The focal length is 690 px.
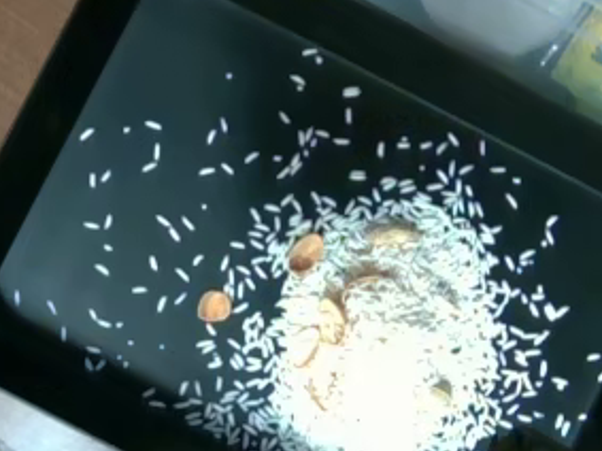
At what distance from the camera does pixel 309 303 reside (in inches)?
11.39

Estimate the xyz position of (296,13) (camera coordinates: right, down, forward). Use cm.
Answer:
(-0.3, -8.6, 28.3)

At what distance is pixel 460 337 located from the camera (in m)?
0.30

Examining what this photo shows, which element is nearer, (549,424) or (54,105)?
(54,105)

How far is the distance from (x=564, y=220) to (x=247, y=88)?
0.475 ft

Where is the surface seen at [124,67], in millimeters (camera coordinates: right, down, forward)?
(-74, -67, 283)

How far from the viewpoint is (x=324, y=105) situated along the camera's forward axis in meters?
0.29

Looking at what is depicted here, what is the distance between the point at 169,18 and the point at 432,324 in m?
0.17

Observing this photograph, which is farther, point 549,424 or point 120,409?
point 549,424

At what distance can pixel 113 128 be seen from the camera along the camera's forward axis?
0.926 feet

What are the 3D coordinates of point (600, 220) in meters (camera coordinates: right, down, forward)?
(0.125, -0.002, 0.309)

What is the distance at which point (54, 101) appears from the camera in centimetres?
26.1

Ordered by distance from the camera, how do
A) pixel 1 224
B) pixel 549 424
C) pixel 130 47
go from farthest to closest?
pixel 549 424
pixel 130 47
pixel 1 224

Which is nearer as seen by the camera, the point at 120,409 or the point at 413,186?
the point at 120,409

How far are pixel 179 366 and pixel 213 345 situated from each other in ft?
0.06

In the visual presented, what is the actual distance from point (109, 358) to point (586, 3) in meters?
0.21

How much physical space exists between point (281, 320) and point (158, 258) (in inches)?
2.25

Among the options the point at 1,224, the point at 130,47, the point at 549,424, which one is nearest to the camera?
the point at 1,224

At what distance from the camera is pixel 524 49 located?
0.28 metres

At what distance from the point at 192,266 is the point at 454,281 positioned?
0.11 m

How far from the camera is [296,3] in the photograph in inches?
10.88

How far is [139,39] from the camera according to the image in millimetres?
285

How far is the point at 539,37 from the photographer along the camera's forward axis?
10.63 inches
